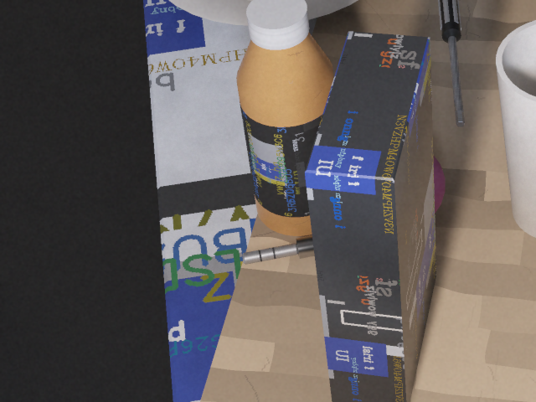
Q: Depth to the box at column 374, row 215, please.
[A] 0.056 m
[B] 0.268 m
[C] 0.584 m
[D] 0.123 m
A: C
Q: depth of the bottle at column 281, row 109
[A] 2.975 m
[B] 0.705 m
[C] 1.449 m
[D] 0.343 m
A: B
Q: the depth at the point at column 532, row 59?
[A] 1.325 m
[B] 0.216 m
[C] 0.395 m
[D] 0.724 m
A: D
Q: How far does the camera sit from the point at column 418, row 352?
[A] 0.699 m
[B] 0.376 m
A: A
Q: What is the depth value of the point at column 404, row 274?
[A] 0.374 m
[B] 0.624 m
[C] 1.040 m
[D] 1.734 m
A: B
Q: Answer this for the image: the point at column 357, row 291 closer to the camera than the point at column 95, row 177?
[A] No
[B] Yes
A: B
Q: From where this photo was taken, how far away is the point at column 204, row 2?
[A] 0.435 m
[B] 0.905 m
[C] 0.209 m
[D] 0.100 m
A: B
